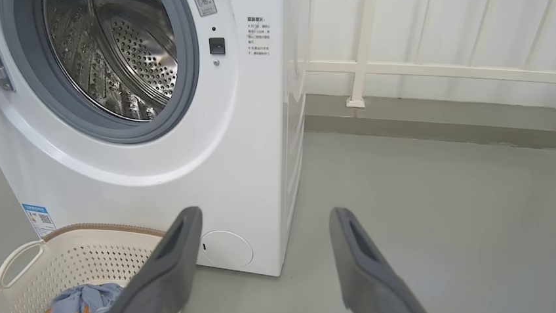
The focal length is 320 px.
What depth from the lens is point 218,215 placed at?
572 mm

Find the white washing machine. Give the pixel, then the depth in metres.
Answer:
[256, 178], 0.518 metres

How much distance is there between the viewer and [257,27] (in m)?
0.405

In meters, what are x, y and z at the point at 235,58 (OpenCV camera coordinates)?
(-0.059, -0.132, 0.442)

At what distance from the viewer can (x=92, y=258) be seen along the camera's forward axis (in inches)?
24.29

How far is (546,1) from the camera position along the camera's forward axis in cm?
105.8

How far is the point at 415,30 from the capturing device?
117.8cm

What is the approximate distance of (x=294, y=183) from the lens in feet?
2.410

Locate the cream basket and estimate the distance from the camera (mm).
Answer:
(65, 259), 590 mm

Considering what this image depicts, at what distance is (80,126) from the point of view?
0.542 meters

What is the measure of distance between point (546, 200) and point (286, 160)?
2.524 feet

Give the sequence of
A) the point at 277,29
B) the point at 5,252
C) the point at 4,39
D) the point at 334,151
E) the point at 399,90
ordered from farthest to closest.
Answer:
the point at 399,90, the point at 334,151, the point at 5,252, the point at 4,39, the point at 277,29

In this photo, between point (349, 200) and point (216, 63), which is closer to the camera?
point (216, 63)

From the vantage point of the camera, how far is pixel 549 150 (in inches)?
43.95

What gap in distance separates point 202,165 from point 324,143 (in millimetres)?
713

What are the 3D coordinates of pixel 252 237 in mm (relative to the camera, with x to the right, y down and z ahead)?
(-48, 146, 586)

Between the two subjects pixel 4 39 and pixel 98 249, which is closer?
pixel 4 39

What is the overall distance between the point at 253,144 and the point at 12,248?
0.670m

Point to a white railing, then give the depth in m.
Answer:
(492, 72), 1.132 m

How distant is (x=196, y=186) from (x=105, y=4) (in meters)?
0.518
